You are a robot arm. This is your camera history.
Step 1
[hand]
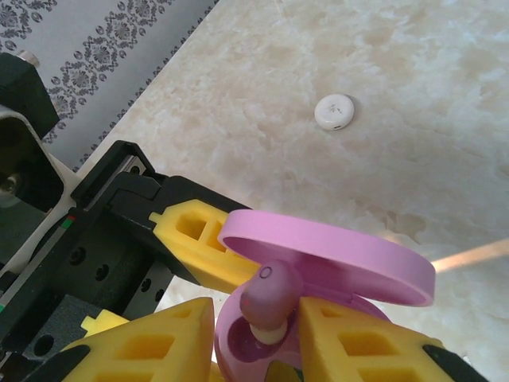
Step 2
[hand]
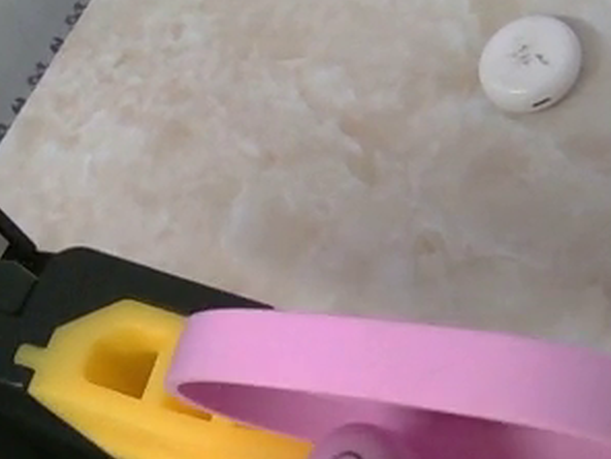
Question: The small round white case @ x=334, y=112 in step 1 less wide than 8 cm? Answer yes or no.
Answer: yes

